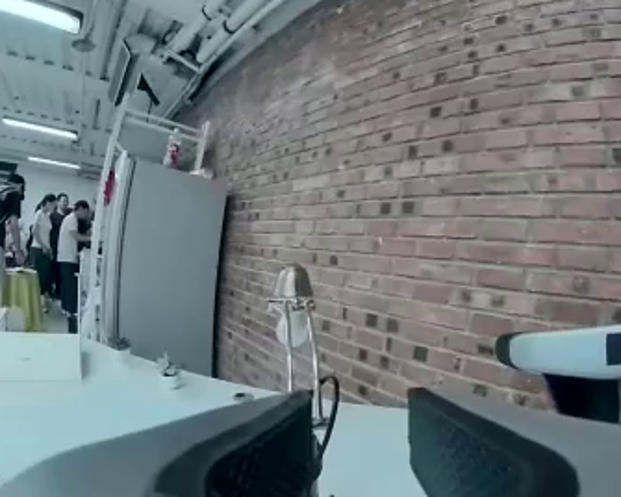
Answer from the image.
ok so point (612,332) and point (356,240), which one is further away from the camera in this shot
Point (356,240)
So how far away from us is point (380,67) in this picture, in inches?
36.4 in
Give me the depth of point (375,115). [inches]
36.2 in
